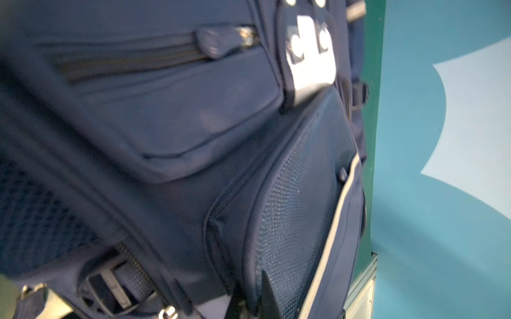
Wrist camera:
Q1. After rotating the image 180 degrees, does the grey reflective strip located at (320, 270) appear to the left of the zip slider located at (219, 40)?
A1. Yes.

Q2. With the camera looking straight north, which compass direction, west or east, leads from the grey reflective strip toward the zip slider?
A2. West.

